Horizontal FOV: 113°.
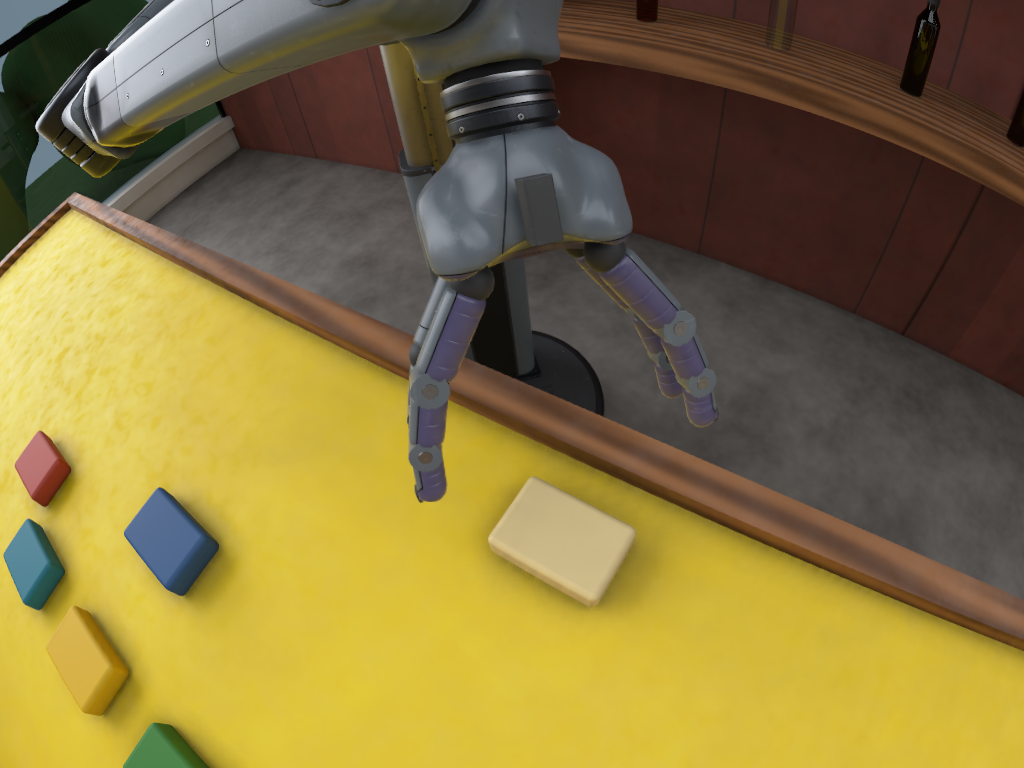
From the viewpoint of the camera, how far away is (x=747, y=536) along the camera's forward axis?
20.42 inches

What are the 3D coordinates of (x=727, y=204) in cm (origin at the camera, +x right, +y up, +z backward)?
(90.7, 75.6, -197.8)

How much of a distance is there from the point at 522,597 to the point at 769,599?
26.5 cm

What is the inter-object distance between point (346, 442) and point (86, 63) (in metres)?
0.53

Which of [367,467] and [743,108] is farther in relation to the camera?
[743,108]

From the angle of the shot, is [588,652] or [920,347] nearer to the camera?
[588,652]

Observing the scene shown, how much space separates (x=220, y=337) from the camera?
0.79 meters

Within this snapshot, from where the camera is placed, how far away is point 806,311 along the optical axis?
78.83 inches

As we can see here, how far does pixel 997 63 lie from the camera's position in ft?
2.94

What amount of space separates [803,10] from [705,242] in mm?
1144

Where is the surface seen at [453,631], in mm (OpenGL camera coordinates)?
(-60, -255, -493)

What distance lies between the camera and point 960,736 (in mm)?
328

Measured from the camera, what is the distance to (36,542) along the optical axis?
530 millimetres

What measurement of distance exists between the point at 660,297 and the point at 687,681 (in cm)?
39.1

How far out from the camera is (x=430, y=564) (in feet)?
1.77

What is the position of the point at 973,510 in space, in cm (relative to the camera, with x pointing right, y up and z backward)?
(173.2, -47.5, -137.2)

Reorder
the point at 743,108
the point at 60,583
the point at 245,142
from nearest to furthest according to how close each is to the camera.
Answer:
the point at 60,583, the point at 743,108, the point at 245,142

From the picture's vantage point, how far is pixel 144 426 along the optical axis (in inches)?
27.18

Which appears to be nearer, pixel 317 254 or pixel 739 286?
pixel 739 286

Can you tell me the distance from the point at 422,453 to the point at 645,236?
90.86 inches

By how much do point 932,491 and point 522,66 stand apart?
2.05m

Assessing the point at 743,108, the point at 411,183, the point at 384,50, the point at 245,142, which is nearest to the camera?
the point at 384,50

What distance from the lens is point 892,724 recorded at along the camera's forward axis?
0.36 m
